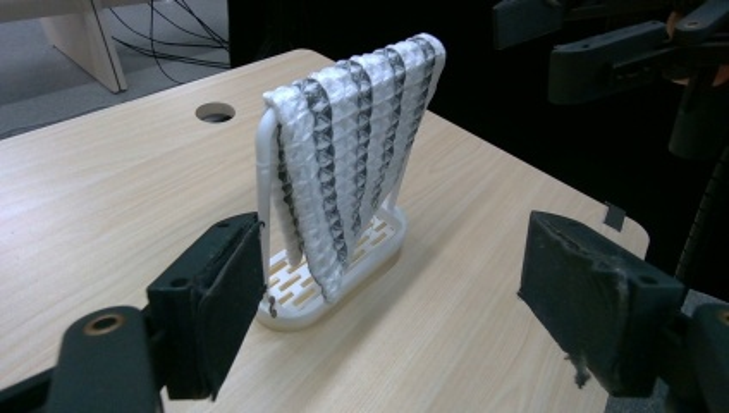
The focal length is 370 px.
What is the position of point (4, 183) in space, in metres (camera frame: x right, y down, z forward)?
(-0.341, -0.022, 0.351)

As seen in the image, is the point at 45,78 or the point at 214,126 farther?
the point at 45,78

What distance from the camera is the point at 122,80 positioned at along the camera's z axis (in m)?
1.53

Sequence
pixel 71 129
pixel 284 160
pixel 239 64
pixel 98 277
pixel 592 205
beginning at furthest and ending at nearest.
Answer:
pixel 239 64
pixel 592 205
pixel 71 129
pixel 98 277
pixel 284 160

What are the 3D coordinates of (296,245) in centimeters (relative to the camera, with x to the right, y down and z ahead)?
(-4.5, 2.5, 24.7)

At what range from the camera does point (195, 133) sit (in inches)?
17.65

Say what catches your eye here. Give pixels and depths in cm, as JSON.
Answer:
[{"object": "towel", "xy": [356, 155], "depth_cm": 21.9}]

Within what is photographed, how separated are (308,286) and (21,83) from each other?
1.84 meters

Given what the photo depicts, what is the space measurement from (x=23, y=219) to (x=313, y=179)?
0.31m

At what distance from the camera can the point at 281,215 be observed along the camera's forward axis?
23.0cm

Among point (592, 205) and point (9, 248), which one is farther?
point (592, 205)

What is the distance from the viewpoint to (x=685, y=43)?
137 millimetres

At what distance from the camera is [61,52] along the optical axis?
1.68 m

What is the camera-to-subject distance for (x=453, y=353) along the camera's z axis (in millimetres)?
305

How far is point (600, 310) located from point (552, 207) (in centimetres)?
43.4

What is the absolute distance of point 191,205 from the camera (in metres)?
0.37

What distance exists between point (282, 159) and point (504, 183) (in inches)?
14.10

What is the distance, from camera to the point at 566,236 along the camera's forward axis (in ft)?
0.27
